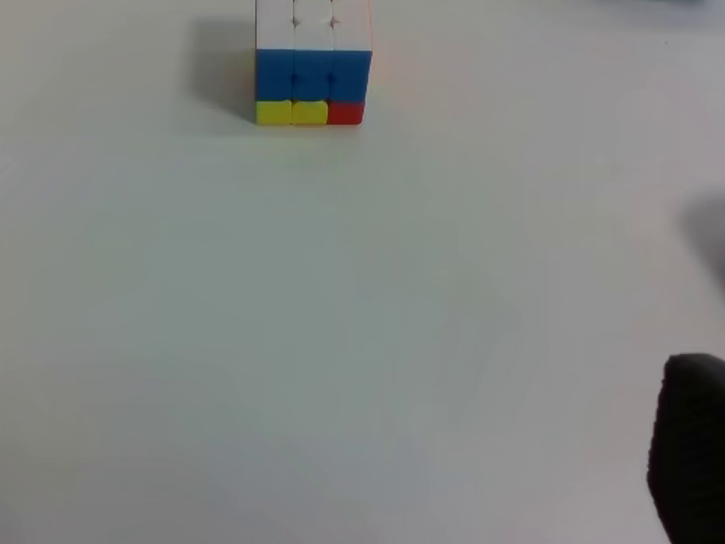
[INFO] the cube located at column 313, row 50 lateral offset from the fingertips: right: 0.9 inches
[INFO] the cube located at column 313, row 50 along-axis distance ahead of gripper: 12.4 inches
